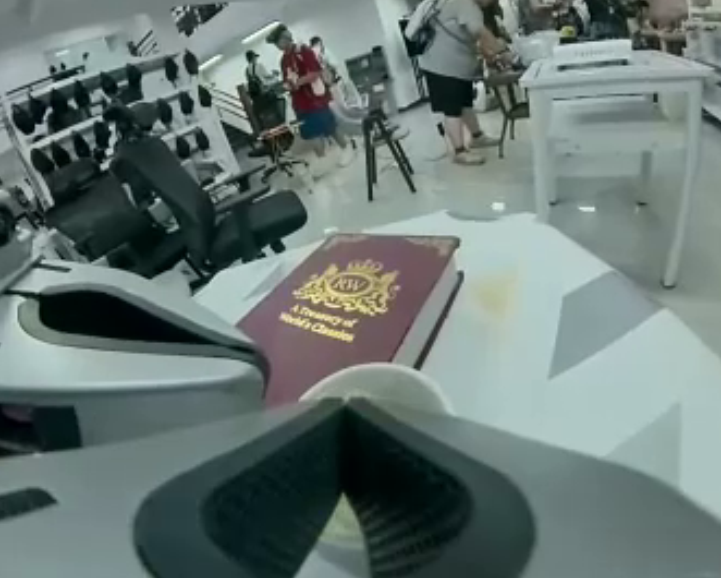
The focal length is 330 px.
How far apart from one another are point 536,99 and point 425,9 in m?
1.85

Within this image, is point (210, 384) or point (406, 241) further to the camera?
point (406, 241)

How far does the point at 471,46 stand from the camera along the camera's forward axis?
2.04 meters

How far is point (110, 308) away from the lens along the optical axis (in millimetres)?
95

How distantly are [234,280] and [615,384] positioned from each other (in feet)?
1.50

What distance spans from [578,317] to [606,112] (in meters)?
1.30

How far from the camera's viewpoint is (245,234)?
1.26 meters

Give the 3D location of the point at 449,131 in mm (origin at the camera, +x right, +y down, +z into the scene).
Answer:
(790, -1340, 2580)

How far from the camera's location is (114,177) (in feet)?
5.61

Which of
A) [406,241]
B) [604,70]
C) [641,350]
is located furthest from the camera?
[604,70]

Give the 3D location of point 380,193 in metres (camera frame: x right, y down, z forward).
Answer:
(0.166, -0.781, 2.589)

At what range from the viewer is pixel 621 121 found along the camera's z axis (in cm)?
90.8

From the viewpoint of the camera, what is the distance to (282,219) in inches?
53.11

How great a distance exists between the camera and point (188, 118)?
9.822 feet

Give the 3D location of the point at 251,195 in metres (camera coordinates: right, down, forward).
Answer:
(-0.433, -0.367, 1.218)

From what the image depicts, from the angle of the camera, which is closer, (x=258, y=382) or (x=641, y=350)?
(x=258, y=382)

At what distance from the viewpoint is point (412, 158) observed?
10.195ft

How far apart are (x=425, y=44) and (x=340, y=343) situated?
278.4 cm

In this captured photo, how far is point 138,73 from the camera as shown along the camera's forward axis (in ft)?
7.64

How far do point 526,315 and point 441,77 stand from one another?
265.8cm

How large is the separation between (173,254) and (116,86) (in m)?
2.31

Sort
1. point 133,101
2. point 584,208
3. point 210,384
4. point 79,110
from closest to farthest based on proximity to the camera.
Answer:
point 210,384
point 584,208
point 79,110
point 133,101

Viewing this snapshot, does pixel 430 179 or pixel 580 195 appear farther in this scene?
pixel 430 179
